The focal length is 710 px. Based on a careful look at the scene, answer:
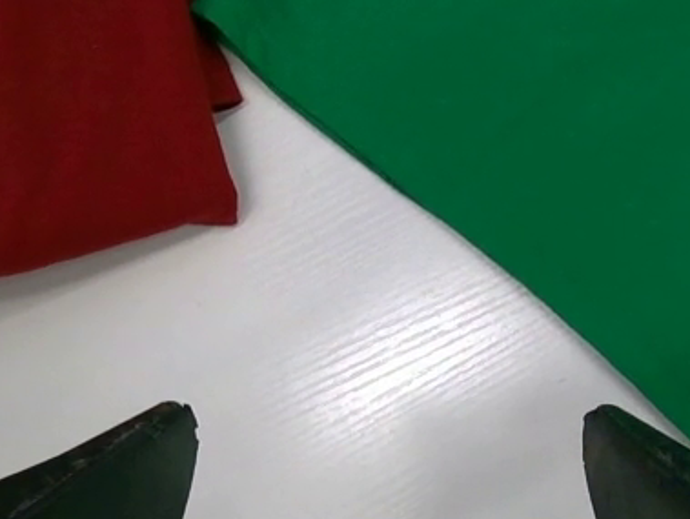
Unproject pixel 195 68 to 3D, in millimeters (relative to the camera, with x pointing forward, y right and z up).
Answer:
(307, -60, 77)

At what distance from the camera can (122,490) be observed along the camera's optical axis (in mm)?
116

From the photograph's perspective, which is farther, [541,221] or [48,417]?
[48,417]

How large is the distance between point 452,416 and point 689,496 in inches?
8.23

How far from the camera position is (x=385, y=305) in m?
0.308

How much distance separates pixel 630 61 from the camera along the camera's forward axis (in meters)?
0.299

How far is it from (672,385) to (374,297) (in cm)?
12.9

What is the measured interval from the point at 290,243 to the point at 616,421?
216 millimetres

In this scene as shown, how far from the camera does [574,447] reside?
0.279 meters

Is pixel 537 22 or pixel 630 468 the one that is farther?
pixel 537 22

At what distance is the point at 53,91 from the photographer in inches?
11.75

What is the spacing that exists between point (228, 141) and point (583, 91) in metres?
0.158

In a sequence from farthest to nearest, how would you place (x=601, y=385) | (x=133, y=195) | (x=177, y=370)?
(x=177, y=370) → (x=133, y=195) → (x=601, y=385)

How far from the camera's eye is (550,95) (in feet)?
0.997

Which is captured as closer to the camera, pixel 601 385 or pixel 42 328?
pixel 601 385

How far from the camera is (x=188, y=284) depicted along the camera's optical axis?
0.329 meters

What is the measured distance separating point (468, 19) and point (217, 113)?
0.120 metres

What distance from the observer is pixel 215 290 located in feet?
1.070

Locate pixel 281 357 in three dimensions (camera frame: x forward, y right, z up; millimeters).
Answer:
(314, -27, -44)

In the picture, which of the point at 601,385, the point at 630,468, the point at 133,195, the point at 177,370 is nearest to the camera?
the point at 630,468

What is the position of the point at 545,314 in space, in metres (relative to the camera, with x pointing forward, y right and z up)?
(0.291, 0.084, -0.023)

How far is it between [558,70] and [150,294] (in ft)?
0.672

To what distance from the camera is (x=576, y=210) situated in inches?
11.55
